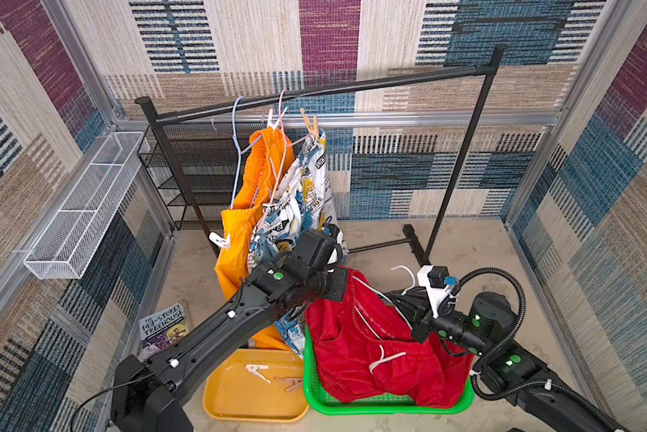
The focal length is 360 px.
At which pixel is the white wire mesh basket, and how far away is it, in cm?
(67, 245), 72.1 cm
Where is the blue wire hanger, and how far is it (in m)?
(241, 152), 0.654 m
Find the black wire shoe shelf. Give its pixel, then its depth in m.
(200, 148), 1.043 m
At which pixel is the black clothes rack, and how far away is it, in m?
(158, 114), 0.587 m
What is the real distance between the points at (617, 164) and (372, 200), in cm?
64.6
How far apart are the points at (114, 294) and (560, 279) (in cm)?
124.0
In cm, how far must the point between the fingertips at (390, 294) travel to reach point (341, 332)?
15.5
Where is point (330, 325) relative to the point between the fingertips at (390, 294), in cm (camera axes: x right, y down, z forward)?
-12.2, 8.0, 7.9
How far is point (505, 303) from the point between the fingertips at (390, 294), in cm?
22.0
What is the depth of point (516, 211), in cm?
121.5
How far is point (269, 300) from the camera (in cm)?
52.2
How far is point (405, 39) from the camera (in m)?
0.818
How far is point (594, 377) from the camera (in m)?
0.896
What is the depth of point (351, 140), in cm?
103.7
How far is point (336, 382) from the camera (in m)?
0.832
